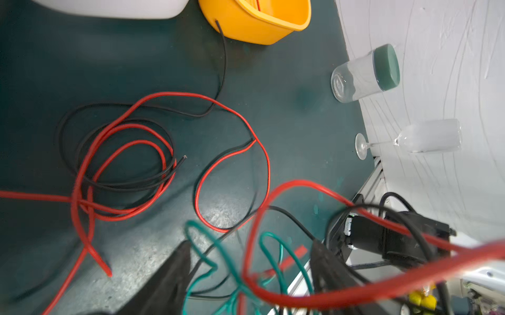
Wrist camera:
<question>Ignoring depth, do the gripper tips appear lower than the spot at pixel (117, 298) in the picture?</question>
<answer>No.</answer>
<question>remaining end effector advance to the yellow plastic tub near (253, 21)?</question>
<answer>182mm.</answer>
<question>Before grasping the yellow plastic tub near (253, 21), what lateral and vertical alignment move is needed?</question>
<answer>8mm right, then 122mm up.</answer>
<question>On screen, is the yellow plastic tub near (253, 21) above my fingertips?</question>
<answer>Yes.</answer>
